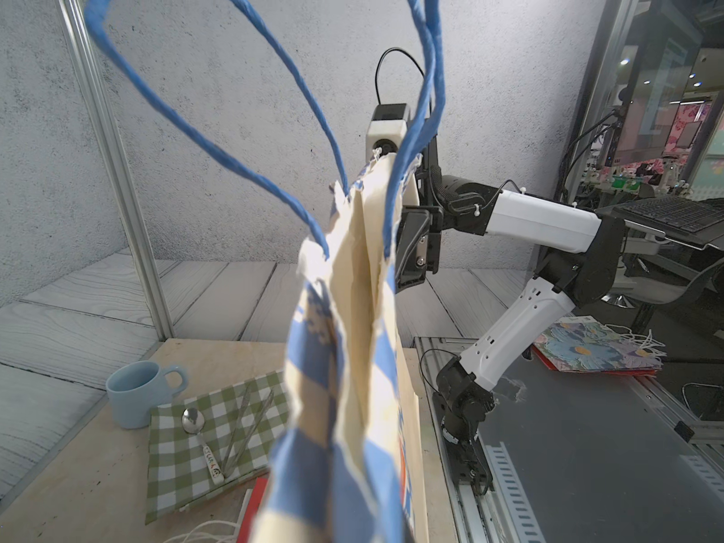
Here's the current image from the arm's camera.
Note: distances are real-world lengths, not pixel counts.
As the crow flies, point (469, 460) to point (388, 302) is 22 in.
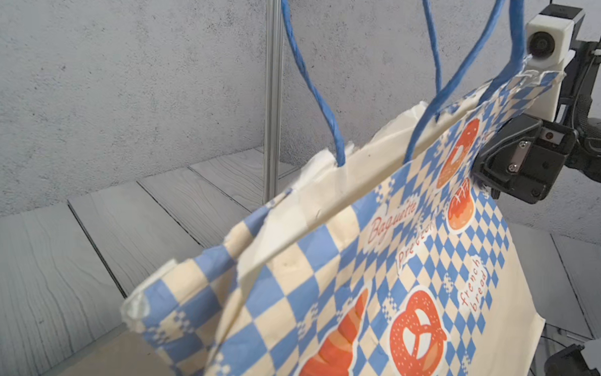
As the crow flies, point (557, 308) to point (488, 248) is 25 in.
